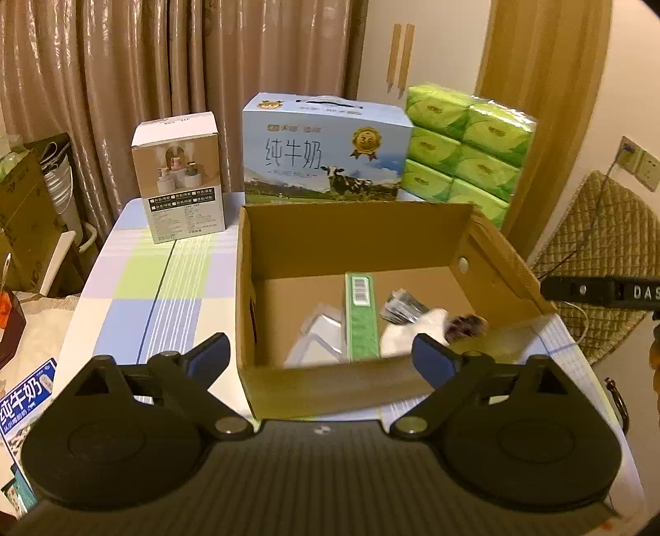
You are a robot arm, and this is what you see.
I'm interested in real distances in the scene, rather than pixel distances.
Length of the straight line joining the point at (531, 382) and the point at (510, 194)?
approx. 0.567 m

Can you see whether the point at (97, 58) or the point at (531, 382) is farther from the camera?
the point at (97, 58)

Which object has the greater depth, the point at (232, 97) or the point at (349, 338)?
the point at (232, 97)

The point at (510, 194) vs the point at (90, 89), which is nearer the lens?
the point at (510, 194)

